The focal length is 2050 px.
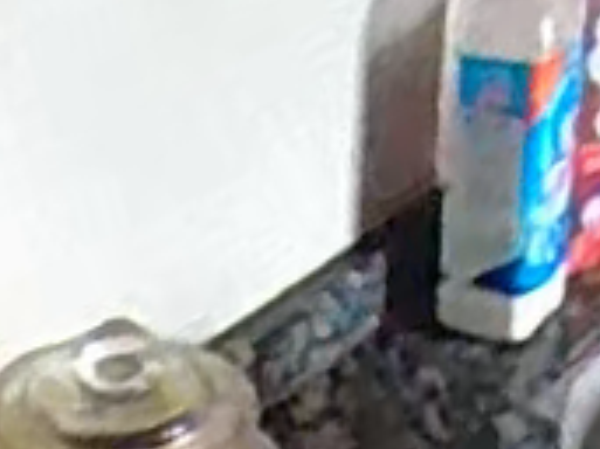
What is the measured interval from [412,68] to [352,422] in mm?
221

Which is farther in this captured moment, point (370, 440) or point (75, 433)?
point (370, 440)

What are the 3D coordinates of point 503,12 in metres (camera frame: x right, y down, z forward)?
(0.113, -0.118, 1.134)

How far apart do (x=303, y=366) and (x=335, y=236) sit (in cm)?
8.6

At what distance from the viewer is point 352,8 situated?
1147 millimetres

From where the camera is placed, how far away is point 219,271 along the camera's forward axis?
113.3 centimetres

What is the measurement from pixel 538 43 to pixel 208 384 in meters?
0.36

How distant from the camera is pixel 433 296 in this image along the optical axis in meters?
1.20

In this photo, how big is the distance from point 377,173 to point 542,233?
0.11m

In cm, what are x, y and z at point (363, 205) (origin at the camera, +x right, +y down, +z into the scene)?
(3.7, -1.1, 118.6)

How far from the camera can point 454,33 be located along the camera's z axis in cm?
118.1

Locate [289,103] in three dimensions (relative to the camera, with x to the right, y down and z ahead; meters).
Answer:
(-0.006, -0.068, 1.154)

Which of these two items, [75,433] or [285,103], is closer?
[75,433]

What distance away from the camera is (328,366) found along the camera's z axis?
112.8 centimetres

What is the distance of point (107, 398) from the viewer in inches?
33.15

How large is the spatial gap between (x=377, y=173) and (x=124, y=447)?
1.312 ft

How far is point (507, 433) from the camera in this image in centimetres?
110.2

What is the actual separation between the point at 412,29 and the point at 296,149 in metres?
0.10

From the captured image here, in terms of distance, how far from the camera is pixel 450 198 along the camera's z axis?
1.17m

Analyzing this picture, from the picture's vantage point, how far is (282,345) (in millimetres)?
1117
